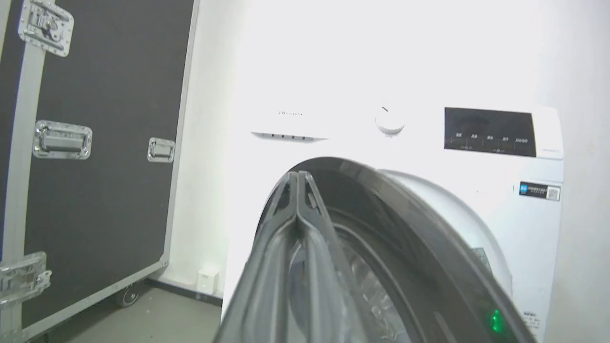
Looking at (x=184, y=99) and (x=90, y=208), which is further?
(x=184, y=99)

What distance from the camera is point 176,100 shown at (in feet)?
3.488

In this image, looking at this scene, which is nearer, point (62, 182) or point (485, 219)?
point (485, 219)

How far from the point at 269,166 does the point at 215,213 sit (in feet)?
2.448

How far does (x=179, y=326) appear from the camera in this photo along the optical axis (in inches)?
36.52

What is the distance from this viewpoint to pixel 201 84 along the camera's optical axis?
1110mm

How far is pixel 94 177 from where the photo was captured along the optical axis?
29.57 inches

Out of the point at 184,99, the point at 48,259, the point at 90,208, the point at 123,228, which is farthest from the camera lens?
the point at 184,99

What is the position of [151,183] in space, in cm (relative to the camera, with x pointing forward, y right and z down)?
(100.4, -66.5, 7.5)

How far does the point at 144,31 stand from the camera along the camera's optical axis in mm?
832

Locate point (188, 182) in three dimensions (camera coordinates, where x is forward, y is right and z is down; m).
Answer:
(1.127, -0.559, 0.080)

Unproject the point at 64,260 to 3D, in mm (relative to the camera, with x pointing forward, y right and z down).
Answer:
(694, -758, 301)

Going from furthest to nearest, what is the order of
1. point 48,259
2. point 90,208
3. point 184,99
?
point 184,99
point 90,208
point 48,259

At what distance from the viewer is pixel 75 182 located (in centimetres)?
69.4

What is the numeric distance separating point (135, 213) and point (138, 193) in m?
0.084

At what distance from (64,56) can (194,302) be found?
1.090m

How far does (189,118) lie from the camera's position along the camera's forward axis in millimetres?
1127

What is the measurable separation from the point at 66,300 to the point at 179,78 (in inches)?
37.10

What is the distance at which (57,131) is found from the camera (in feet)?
2.025

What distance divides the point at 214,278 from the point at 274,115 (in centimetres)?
93.7

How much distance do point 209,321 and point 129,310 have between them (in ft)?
1.231

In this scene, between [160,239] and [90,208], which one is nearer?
[90,208]

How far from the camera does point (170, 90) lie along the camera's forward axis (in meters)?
1.013
